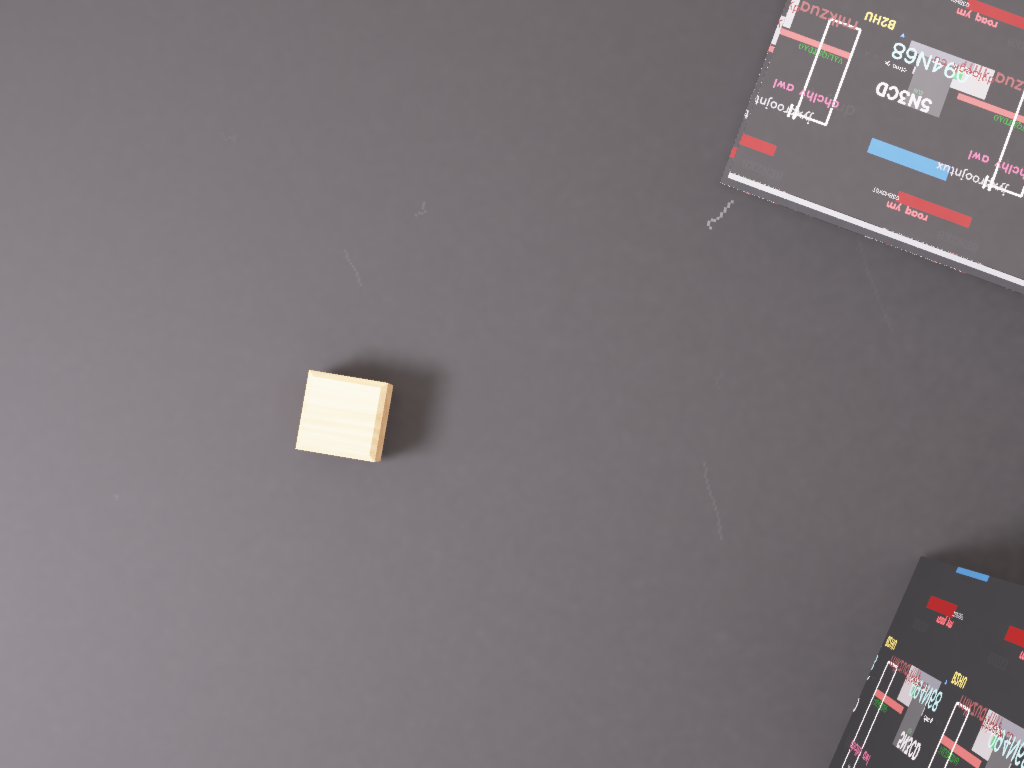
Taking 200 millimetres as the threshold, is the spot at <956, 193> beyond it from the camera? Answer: Yes
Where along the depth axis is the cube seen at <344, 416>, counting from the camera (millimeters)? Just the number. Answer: 383
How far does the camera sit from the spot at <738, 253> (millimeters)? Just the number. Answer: 405
